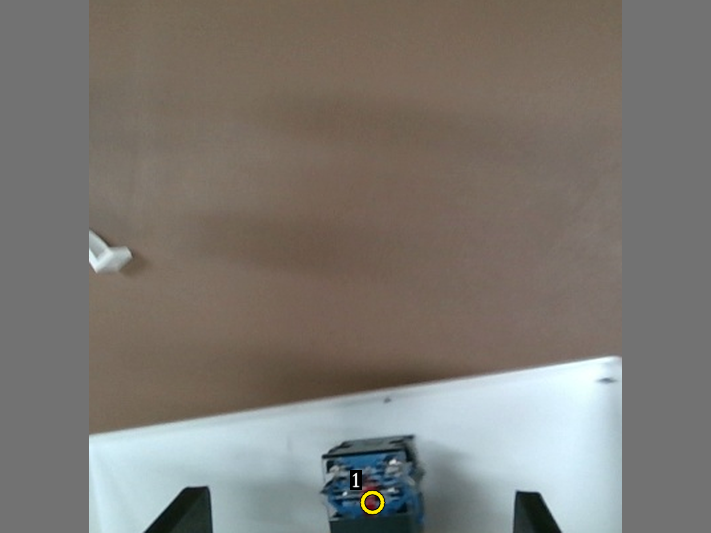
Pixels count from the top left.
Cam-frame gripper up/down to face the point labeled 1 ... Down
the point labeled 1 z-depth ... 197 mm
